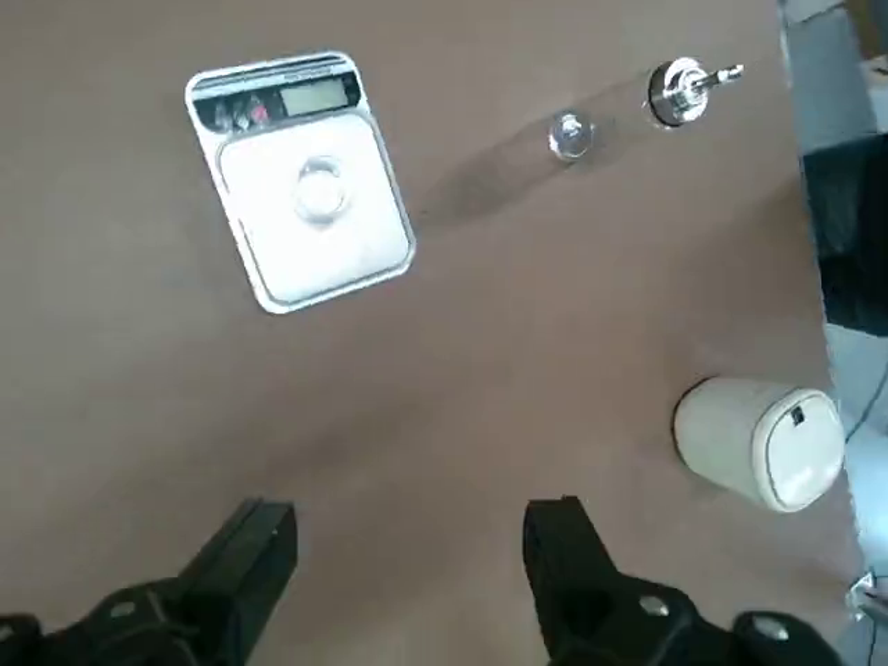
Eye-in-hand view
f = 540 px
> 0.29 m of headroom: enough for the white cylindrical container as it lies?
yes
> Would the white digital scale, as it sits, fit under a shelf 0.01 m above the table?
no
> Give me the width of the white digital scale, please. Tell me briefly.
In reality, the white digital scale is 0.148 m wide.
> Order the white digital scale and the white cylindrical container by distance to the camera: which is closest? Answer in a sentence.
Checking the white digital scale against the white cylindrical container, the one with less depth is the white digital scale.
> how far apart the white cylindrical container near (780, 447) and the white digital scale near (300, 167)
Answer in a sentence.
As the crow flies, the white cylindrical container near (780, 447) to the white digital scale near (300, 167) is 0.564 m.
